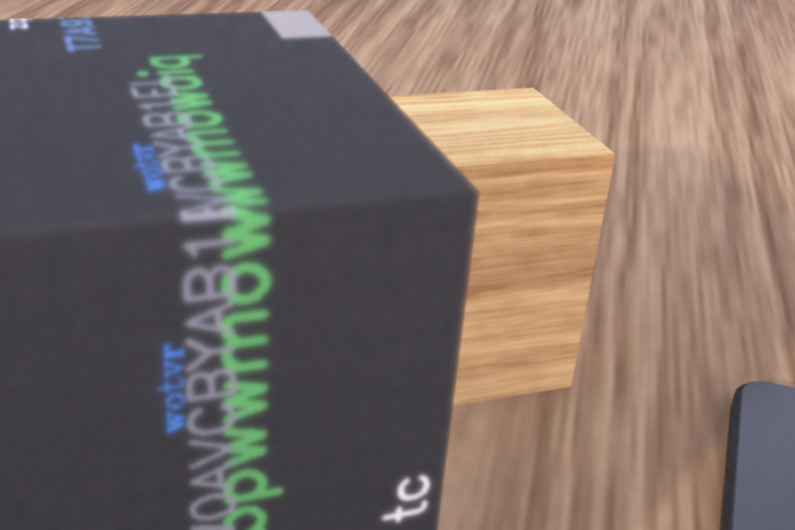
(1) Estimate the distance from the camera to point [400, 129]. [cm] Round it. Digits only.
Solution: 15
(2) Depth to point [313, 134], please. [cm] Round it. Digits only.
Solution: 15
(3) Please estimate how far point [400, 129] lies from point [48, 435]. [cm] Round it. Digits only.
Solution: 6
(4) Does point [58, 349] sit beyond the 20 cm mark from the camera? Reply YES or NO.
Solution: NO
